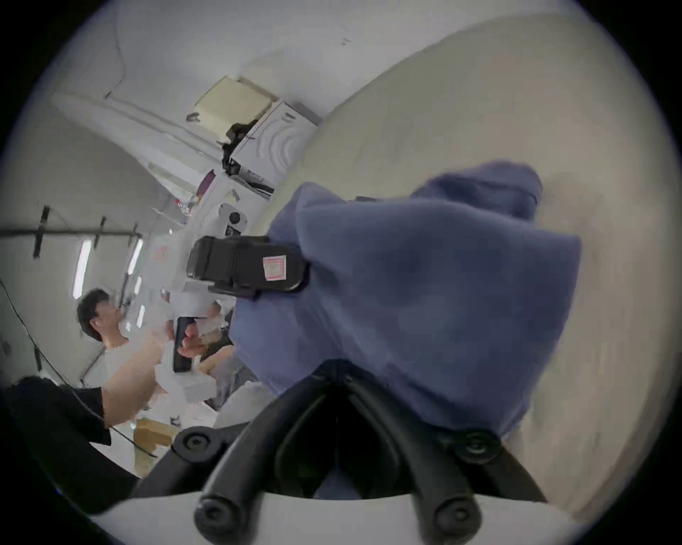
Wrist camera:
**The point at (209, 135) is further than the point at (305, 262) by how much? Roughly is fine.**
1281 millimeters

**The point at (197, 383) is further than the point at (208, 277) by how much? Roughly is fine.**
34 millimeters

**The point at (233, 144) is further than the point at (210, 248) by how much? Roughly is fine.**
796 millimeters

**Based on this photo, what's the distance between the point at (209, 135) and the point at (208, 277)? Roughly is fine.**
2248 millimeters

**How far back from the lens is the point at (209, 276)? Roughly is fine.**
142 millimeters

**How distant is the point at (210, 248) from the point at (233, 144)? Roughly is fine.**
1220 millimeters

